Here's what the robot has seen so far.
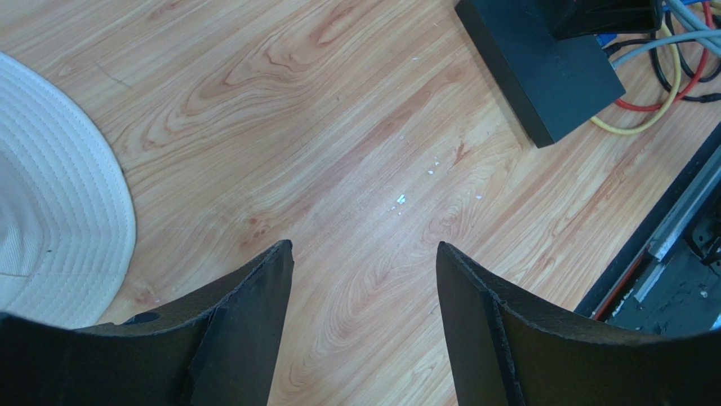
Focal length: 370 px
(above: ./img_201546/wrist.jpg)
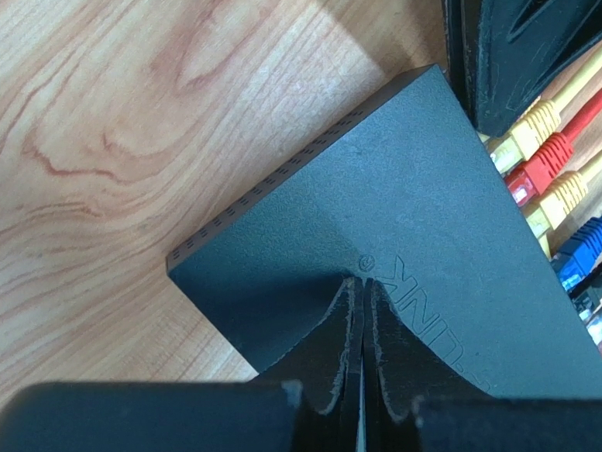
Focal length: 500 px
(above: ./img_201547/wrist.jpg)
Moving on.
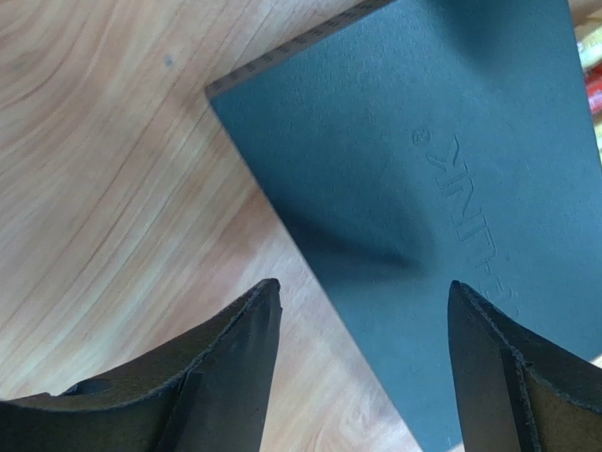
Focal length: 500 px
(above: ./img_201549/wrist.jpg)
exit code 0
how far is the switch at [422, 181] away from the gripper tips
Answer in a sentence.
Right now, the switch at [422, 181] is 0.038m from the gripper tips.
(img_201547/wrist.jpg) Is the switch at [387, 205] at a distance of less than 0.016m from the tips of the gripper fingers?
No
